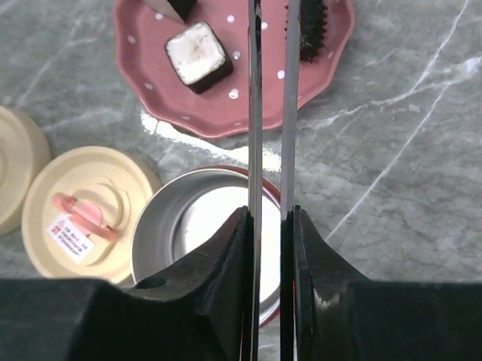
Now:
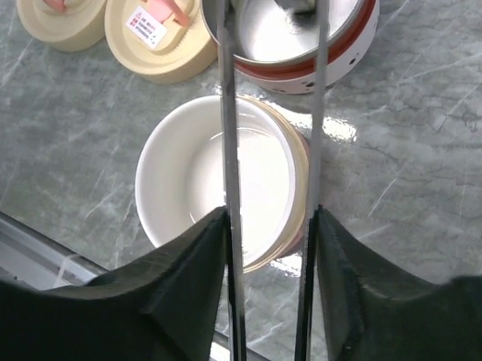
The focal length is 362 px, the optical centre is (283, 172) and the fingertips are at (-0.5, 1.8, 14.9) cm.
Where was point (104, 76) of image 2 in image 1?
[21, 270]
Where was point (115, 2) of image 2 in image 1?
[34, 202]
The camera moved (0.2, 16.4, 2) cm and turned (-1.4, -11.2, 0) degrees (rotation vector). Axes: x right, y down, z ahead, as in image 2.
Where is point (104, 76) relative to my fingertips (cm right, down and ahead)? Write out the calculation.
Match in image 1: (21, 270)
Lens distortion: small
Corrected for the turn = (21, 270) rotated by (1.4, 11.2, 0) degrees = (118, 251)
Shift in y = 251 - 76 = 175 px
Pixels from centre = 251 - 172 = 79 px
Depth = (focal length * move down - pixels from centre * move ahead) / shift = (362 * 16.4 - 79 * 2) / 175 = (5936.8 - 158) / 175 = 5778.8 / 175 = 33.0 cm
Right of the camera ≈ -16.5 cm
Down from the camera ≈ -8.8 cm
Offset = (right, down, depth) - fingertips = (-16.5, -8.8, 33.0) - (-0.5, 1.8, 14.9) = (-16.0, -10.6, 18.1) cm
Between the fingers? no
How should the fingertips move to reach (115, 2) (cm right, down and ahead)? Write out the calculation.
Match in image 1: (34, 202)
Lens distortion: small
Corrected for the turn = (34, 202) rotated by (1.4, 11.2, 0) degrees = (127, 190)
Shift in y = 190 - 2 = 188 px
Pixels from centre = 190 - 172 = 18 px
Depth = (focal length * move down - pixels from centre * move ahead) / shift = (362 * 16.4 - 18 * 2) / 188 = (5936.8 - 36) / 188 = 5900.8 / 188 = 31.4 cm
Right of the camera ≈ -14.8 cm
Down from the camera ≈ -14.9 cm
Offset = (right, down, depth) - fingertips = (-14.8, -14.9, 31.4) - (-0.5, 1.8, 14.9) = (-14.3, -16.7, 16.5) cm
Between the fingers? no
